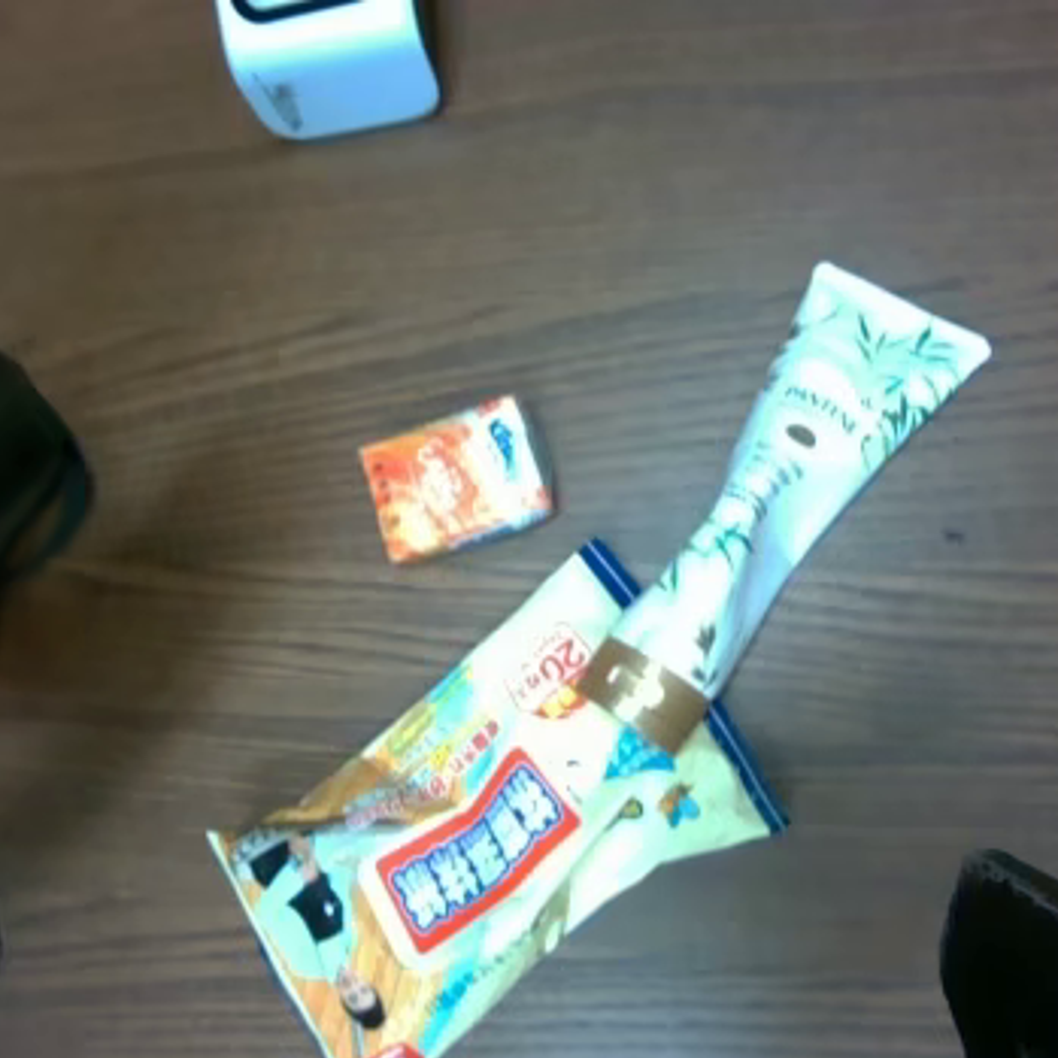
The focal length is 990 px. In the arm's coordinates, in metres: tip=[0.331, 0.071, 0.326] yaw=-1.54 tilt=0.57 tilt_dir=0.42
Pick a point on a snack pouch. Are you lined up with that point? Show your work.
Snack pouch: pixel (489, 835)
Spot straight below the gripper: (641, 705)
Error right in the picture ~ -0.063 m
Error up in the picture ~ -0.055 m
Picture right, in the arm's axes = (cos(yaw), sin(yaw)) = (cos(-1.54), sin(-1.54)) = (0.031, -1.000)
Picture up, in the arm's axes = (-sin(yaw), cos(yaw)) = (1.000, 0.031)
Move = error right * picture right + error up * picture up = -0.063 * (0.031, -1.000) + (-0.055) * (1.000, 0.031) = (-0.057, 0.061) m
Goal = tip + move = (0.331, 0.071) + (-0.057, 0.061) = (0.274, 0.132) m
Distance to move = sqrt((-0.057)**2 + 0.061**2) = 0.083 m
Lined up (within 0.02 m)? 0.083 >= 0.02, so no
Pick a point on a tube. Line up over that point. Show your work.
Tube: pixel (792, 456)
Spot straight below the gripper: (641, 705)
Error right in the picture ~ 0.056 m
Error up in the picture ~ 0.093 m
Picture right, in the arm's axes = (cos(yaw), sin(yaw)) = (cos(-1.54), sin(-1.54)) = (0.031, -1.000)
Picture up, in the arm's axes = (-sin(yaw), cos(yaw)) = (1.000, 0.031)
Move = error right * picture right + error up * picture up = 0.056 * (0.031, -1.000) + 0.093 * (1.000, 0.031) = (0.095, -0.053) m
Goal = tip + move = (0.331, 0.071) + (0.095, -0.053) = (0.426, 0.018) m
Distance to move = sqrt(0.095**2 + (-0.053)**2) = 0.109 m
Lined up before the move (within 0.02 m)? 0.109 >= 0.02, so no
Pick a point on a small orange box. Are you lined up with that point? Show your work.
Small orange box: pixel (456, 480)
Spot straight below the gripper: (641, 705)
Error right in the picture ~ -0.080 m
Error up in the picture ~ 0.091 m
Picture right, in the arm's axes = (cos(yaw), sin(yaw)) = (cos(-1.54), sin(-1.54)) = (0.031, -1.000)
Picture up, in the arm's axes = (-sin(yaw), cos(yaw)) = (1.000, 0.031)
Move = error right * picture right + error up * picture up = -0.080 * (0.031, -1.000) + 0.091 * (1.000, 0.031) = (0.089, 0.083) m
Goal = tip + move = (0.331, 0.071) + (0.089, 0.083) = (0.420, 0.154) m
Distance to move = sqrt(0.089**2 + 0.083**2) = 0.122 m
Lined up (within 0.02 m)? 0.122 >= 0.02, so no
